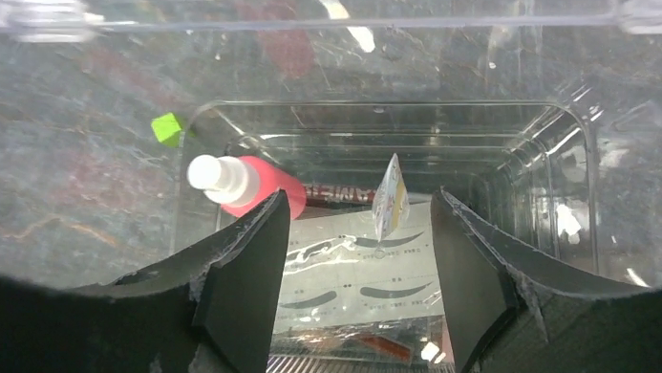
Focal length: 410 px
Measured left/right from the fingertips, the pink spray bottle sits two inches to the left.
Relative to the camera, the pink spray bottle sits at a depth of seven inches.
